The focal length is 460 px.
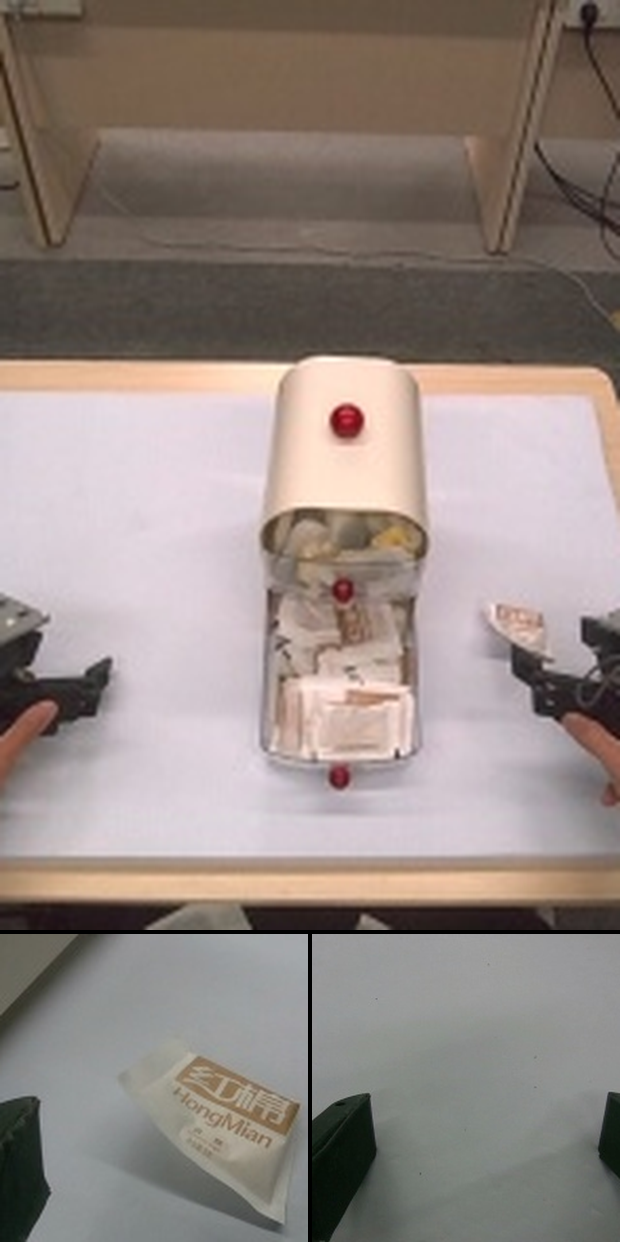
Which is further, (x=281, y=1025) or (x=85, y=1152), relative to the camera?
(x=281, y=1025)

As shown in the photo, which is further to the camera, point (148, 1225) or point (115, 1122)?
point (115, 1122)

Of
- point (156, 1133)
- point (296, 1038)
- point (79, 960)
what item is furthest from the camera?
point (79, 960)

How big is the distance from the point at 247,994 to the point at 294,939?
4.8 cm

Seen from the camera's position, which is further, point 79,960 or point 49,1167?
point 79,960

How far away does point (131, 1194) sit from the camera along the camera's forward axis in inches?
6.11

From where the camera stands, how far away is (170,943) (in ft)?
0.79

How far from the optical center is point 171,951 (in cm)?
23.6

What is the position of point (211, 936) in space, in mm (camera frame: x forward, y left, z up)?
(240, -30, 79)

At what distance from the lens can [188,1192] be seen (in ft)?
0.50

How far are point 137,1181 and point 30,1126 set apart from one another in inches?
2.88

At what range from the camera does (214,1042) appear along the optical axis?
19.4 cm

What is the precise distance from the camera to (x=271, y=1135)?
0.495 ft

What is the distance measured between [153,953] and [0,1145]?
177 mm

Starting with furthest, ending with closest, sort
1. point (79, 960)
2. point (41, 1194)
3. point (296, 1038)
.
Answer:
point (79, 960) → point (296, 1038) → point (41, 1194)

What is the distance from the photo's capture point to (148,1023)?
205 mm

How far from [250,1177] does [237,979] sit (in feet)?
0.36

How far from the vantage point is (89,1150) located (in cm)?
16.8

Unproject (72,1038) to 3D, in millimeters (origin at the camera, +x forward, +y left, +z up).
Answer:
(204, 36, 22)

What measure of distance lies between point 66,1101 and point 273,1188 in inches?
3.36

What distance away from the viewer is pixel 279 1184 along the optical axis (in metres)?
0.15

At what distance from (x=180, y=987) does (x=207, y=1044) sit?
0.128 feet

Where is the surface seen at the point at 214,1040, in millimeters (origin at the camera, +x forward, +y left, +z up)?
(194, -25, 20)
